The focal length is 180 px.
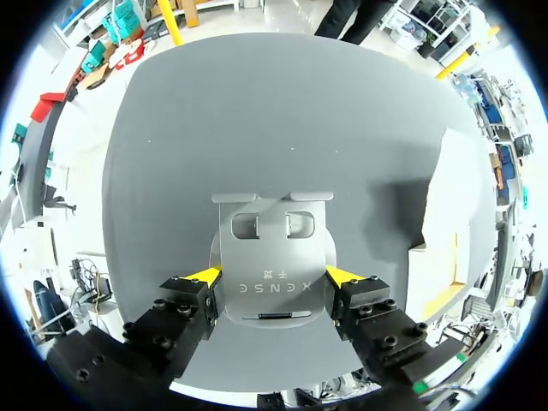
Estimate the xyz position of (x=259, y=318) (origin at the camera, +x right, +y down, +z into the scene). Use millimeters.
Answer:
(-10, 72, 94)

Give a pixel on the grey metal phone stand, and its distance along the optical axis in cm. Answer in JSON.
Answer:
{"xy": [271, 258], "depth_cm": 9.5}

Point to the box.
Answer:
[445,223]

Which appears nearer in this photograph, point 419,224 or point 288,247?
point 288,247

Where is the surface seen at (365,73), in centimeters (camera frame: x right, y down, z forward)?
(18.0, -25.6, 26.2)

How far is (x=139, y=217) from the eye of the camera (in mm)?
202

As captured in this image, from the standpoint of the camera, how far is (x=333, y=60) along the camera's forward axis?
10.17 inches

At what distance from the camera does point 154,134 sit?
0.216 meters

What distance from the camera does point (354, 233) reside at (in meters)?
0.226

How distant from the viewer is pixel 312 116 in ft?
0.782

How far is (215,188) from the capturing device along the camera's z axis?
0.709 ft

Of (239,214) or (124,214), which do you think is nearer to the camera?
(239,214)

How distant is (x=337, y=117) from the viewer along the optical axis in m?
0.242

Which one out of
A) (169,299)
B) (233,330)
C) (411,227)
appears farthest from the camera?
(411,227)

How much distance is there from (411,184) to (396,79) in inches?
10.16

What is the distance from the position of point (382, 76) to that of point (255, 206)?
39.8 cm

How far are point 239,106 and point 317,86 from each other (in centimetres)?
13.0

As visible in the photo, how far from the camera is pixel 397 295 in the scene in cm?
22.1
